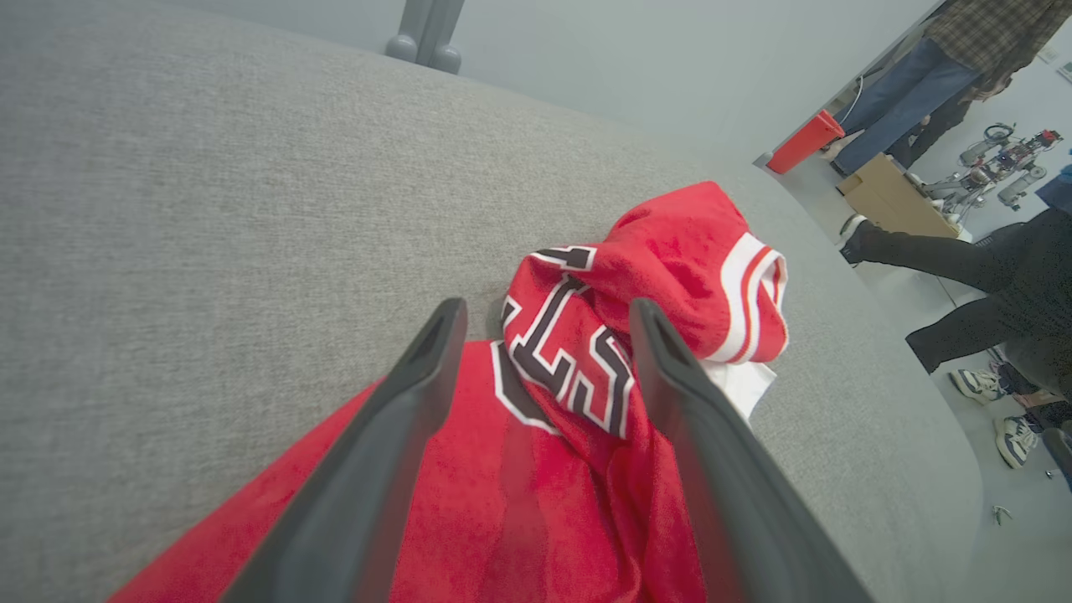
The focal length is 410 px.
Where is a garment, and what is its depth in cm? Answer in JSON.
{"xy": [928, 78], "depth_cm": 223.4}
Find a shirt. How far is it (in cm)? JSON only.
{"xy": [973, 26], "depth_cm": 200.2}
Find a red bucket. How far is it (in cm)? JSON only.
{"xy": [827, 131], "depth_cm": 174.7}
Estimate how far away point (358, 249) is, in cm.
16.5
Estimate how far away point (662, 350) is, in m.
0.085
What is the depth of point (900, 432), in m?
0.324
